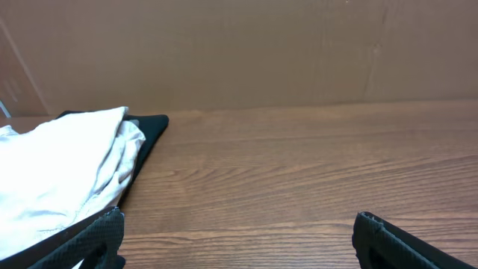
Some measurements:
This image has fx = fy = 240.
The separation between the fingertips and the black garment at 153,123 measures 0.446 meters.
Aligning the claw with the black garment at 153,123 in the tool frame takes 0.180 meters left and 0.126 meters down.
